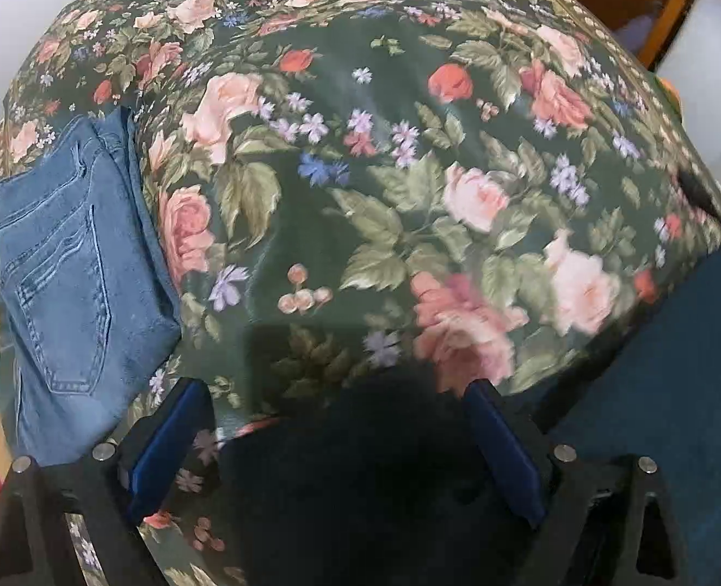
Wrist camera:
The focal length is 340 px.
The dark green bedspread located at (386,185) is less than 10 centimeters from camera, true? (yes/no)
No.
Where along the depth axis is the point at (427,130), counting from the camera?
It's about 15.3 centimeters away.
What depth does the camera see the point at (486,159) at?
The depth is 15.3 centimeters.
